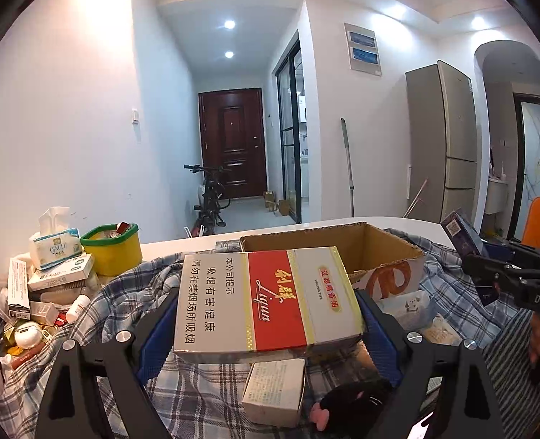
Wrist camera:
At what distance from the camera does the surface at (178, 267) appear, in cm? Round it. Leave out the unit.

36

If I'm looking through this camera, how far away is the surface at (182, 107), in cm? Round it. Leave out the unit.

238

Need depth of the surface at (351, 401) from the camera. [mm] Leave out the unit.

108

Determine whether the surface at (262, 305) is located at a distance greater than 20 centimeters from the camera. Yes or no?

No

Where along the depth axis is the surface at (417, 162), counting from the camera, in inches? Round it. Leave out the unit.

64

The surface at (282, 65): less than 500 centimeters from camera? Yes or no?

Yes

